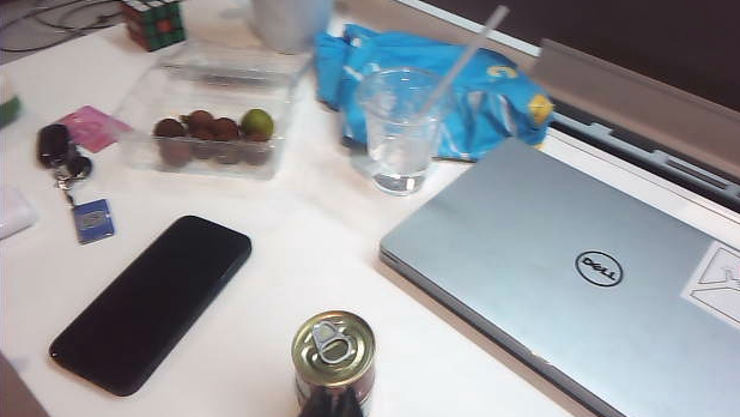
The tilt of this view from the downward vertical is 45 degrees.
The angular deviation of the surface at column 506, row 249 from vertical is 89 degrees.
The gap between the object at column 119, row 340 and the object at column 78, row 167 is 13.1cm.
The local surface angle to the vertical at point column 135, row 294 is 89 degrees.
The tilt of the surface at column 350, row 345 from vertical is 86 degrees.
